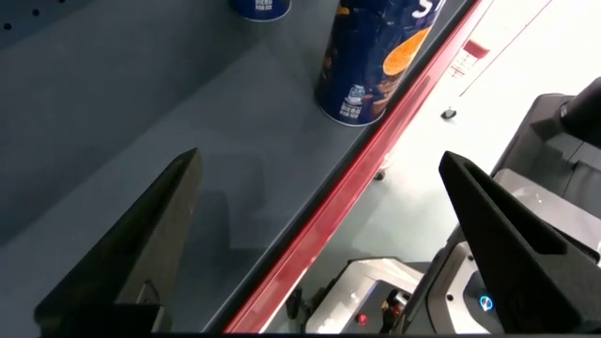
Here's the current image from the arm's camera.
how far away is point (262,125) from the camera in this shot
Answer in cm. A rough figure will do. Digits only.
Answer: 26
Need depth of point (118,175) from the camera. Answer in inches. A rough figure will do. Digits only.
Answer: 9
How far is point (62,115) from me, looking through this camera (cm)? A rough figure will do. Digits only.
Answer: 24
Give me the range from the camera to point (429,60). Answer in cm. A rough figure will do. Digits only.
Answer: 33
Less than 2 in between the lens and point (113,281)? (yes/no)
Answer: no
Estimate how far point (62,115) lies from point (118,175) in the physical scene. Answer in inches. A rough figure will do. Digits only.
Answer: 3
